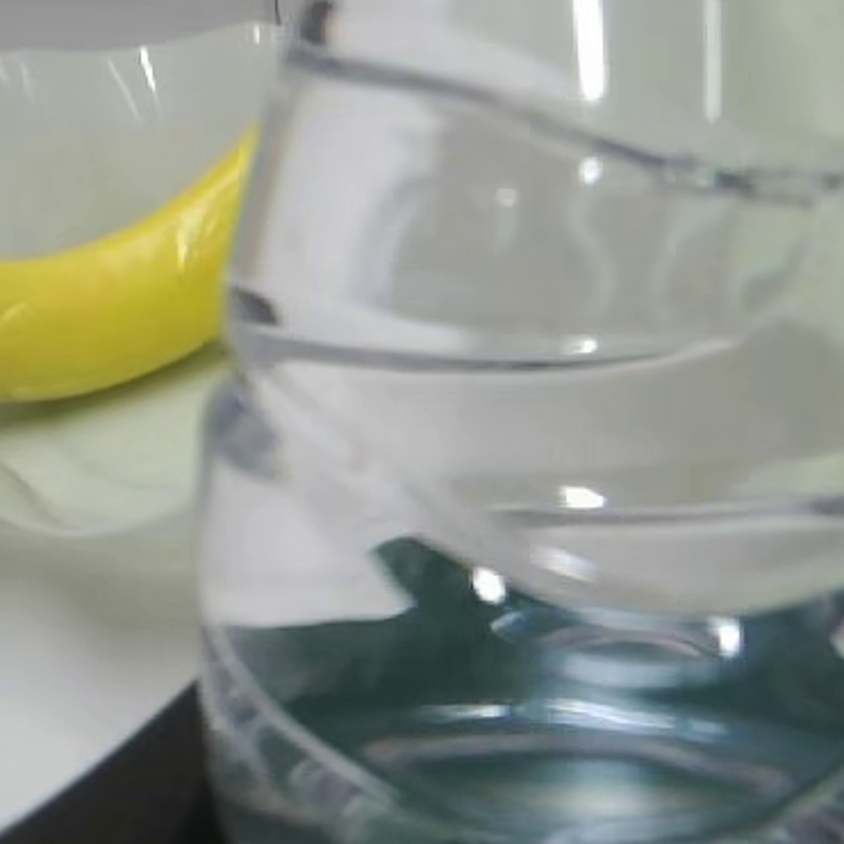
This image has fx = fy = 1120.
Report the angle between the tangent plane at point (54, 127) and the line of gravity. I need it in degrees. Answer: 23
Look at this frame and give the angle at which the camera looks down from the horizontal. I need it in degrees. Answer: 39
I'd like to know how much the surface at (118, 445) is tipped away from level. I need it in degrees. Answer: 4
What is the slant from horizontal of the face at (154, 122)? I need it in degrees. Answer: 56
